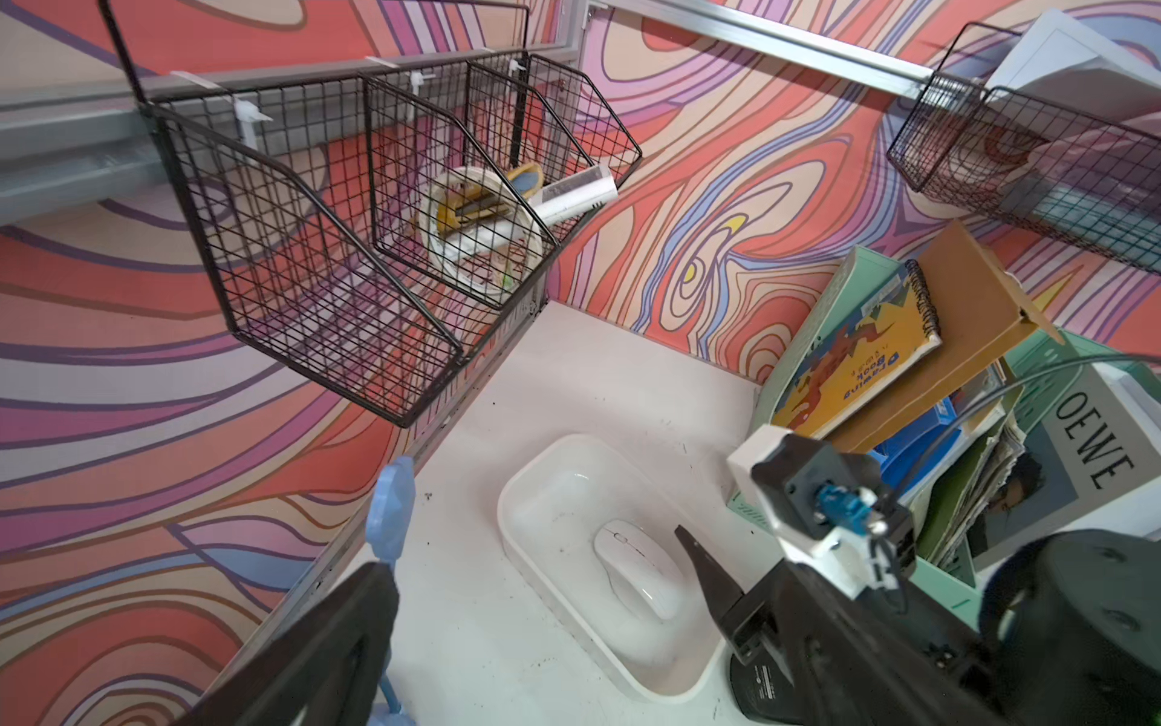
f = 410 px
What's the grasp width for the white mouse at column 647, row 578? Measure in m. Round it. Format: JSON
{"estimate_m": 0.07}

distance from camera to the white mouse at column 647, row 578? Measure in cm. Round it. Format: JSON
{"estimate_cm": 43}

